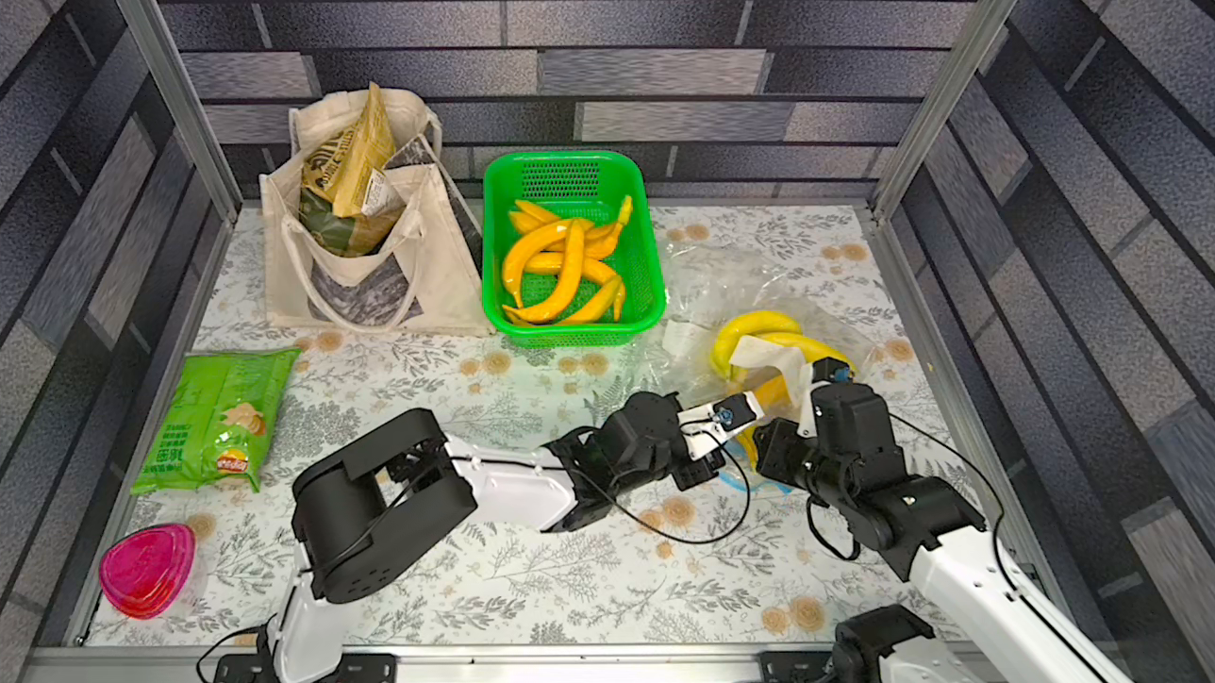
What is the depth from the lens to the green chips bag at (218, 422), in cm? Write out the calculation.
Edges: (165, 406), (270, 437)
True size ≈ 14.5 cm
Size in the image = √((270 − 165)² + (437 − 406)²) = 109 px
Focal length ≈ 680 px
Distance from the camera = focal length × true size / size in the image = 680 × 14.5 / 109 = 90.5 cm
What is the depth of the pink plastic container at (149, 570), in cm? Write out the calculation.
Edges: (149, 522), (149, 618)
True size ≈ 9.9 cm
Size in the image = 618 − 522 = 96 px
Distance from the camera = focal length × true size / size in the image = 680 × 9.9 / 96 = 70.1 cm
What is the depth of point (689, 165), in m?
1.229
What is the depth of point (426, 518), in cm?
49.3
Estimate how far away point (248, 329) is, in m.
1.067
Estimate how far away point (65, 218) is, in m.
0.824
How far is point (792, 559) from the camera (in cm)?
84.8
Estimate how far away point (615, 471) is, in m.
0.677
